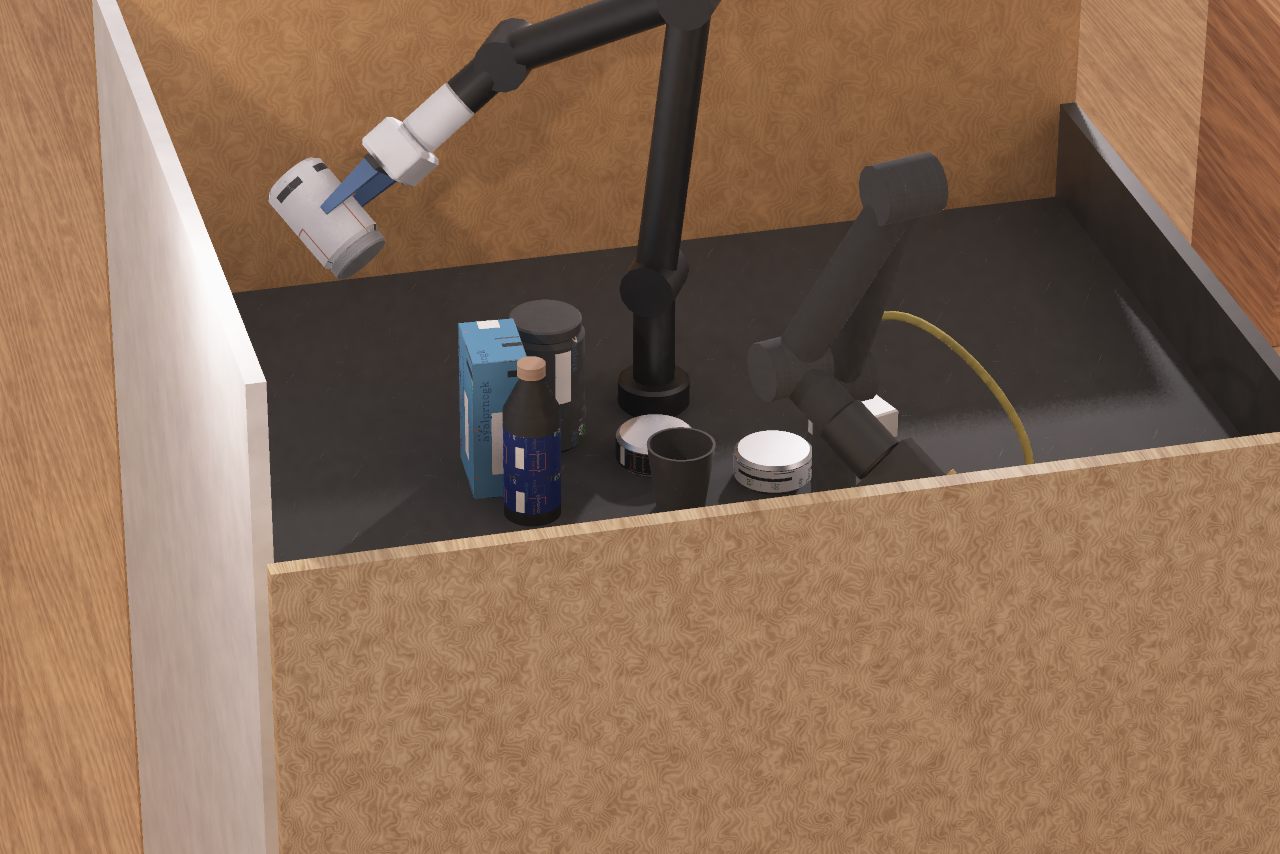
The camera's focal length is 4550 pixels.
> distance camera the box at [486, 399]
The box at [486, 399] sits about 4.77 metres away.
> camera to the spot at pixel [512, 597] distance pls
4.30 metres.
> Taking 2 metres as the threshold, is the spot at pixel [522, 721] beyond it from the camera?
yes
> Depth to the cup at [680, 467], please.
The camera is 4.75 metres from the cup at [680, 467].
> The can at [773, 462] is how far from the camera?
The camera is 4.83 metres from the can at [773, 462].
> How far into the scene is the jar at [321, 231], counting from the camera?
About 4.97 metres.
